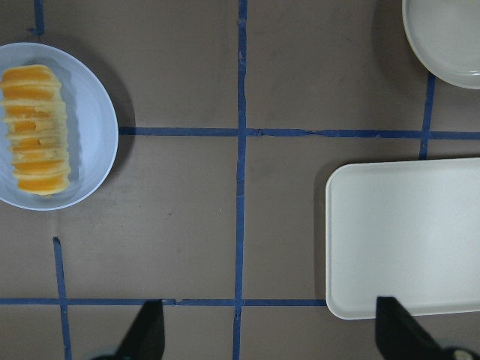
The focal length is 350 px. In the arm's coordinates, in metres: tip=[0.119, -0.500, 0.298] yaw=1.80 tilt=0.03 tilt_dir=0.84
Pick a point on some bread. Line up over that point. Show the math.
Bread: at (34, 105)
Going straight down, the gripper lands at: (246, 192)
Offset right in the picture ≈ -0.238 m
Offset up in the picture ≈ 0.114 m
Picture right, in the arm's axes = (cos(yaw), sin(yaw)) = (cos(1.80), sin(1.80)) = (-0.227, 0.974)
Picture up, in the arm's axes = (-sin(yaw), cos(yaw)) = (-0.974, -0.227)
Move = offset right × picture right + offset up × picture up = -0.238 × (-0.227, 0.974) + 0.114 × (-0.974, -0.227) = (-0.057, -0.258) m
Goal = tip + move = (0.119, -0.500) + (-0.057, -0.258) = (0.062, -0.758) m
Distance to move = √((-0.057)² + (-0.258)²) = 0.264 m
Lined up before moving (within 0.02 m)? 0.264 ≥ 0.02, so no
